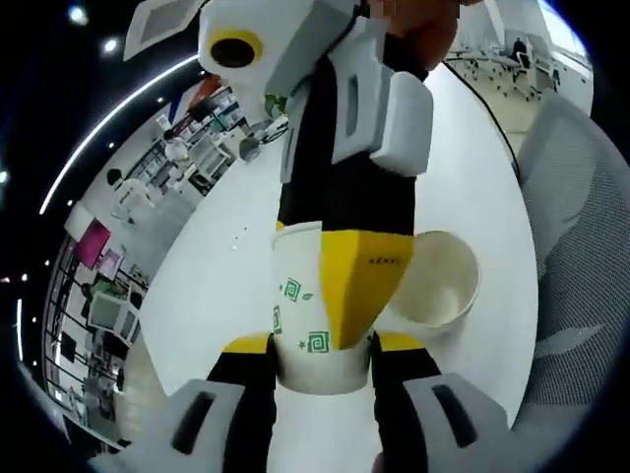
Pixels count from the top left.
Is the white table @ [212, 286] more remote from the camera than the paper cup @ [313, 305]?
yes
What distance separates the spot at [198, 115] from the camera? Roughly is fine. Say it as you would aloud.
two thousand eight hundred eighty millimetres
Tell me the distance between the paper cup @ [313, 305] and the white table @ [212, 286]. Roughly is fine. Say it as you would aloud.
four hundred fifty-four millimetres
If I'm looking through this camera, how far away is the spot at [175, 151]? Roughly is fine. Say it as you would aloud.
two thousand eight hundred sixty-eight millimetres
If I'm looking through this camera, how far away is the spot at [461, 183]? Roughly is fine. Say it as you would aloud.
two hundred eighty-one millimetres
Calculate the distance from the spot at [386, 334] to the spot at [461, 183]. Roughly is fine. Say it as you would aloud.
three hundred eight millimetres
